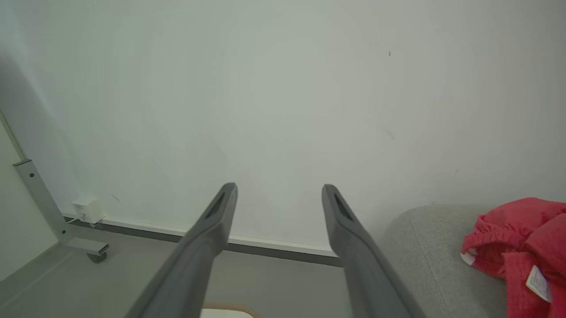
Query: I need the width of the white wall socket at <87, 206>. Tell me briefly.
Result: 3.3 inches or so.
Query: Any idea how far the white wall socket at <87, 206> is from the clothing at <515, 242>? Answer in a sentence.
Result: My estimate is 42.1 inches.
